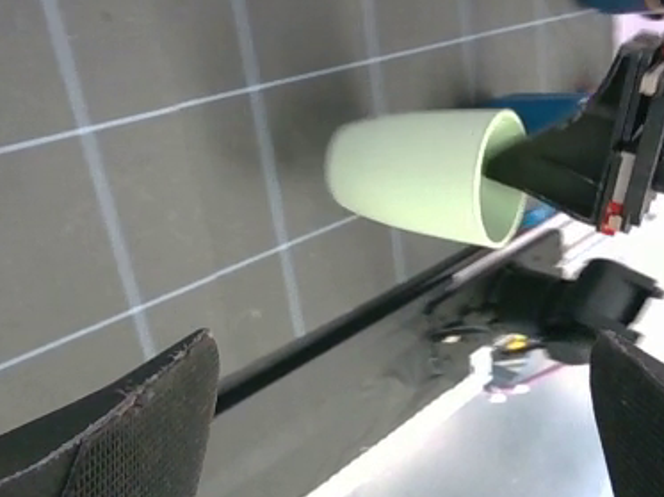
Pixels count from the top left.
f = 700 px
[request] Could you estimate how far the surface at column 328, row 150 is from the camera, in mm? Answer in a sentence.
[reply] The depth is 459 mm.
[request] Could you estimate how far the surface at column 333, row 323 is from the camera, in mm? Answer in a sentence.
[reply] The depth is 538 mm.
[request] Could you estimate how far the surface at column 360, row 298 is from the camera, in mm? Answer in a sentence.
[reply] The depth is 546 mm.
[request] Could you estimate how far the surface at column 301, row 237 is from the camera, in mm? Answer in a sentence.
[reply] The depth is 499 mm.
[request] Could you estimate how far the surface at column 412, row 351 is from the camera, in mm? Answer in a sentence.
[reply] The depth is 591 mm.
[request] Could you estimate how far the surface at column 378, row 239 is from the camera, in mm? Answer in a sentence.
[reply] The depth is 546 mm.
[request] Tell me the distance from the viewpoint to the surface at column 127, row 424. In mm, please. Tell me briefly.
[reply] About 99 mm from the camera.
